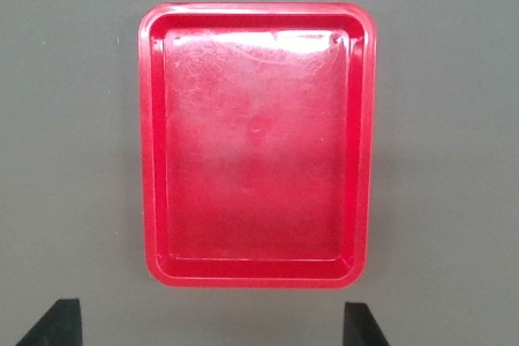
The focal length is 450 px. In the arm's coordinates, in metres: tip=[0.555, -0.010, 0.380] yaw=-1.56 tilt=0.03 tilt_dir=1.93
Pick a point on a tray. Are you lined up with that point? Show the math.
Tray: pixel (257, 90)
Spot straight below the gripper: (243, 158)
Gap right in the image ≈ 0.018 m
Gap up in the image ≈ 0.082 m
Image right, in the arm's axes = (cos(yaw), sin(yaw)) = (cos(-1.56), sin(-1.56)) = (0.011, -1.000)
Image up, in the arm's axes = (-sin(yaw), cos(yaw)) = (1.000, 0.011)
Move = gap right · image right + gap up · image up = 0.018 · (0.011, -1.000) + 0.082 · (1.000, 0.011) = (0.082, -0.017) m
Target = tip + move = (0.555, -0.010) + (0.082, -0.017) = (0.637, -0.027) m
Distance to move = √(0.082² + (-0.017)²) = 0.084 m
Lined up (within 0.02 m)? 0.084 ≥ 0.02, so no
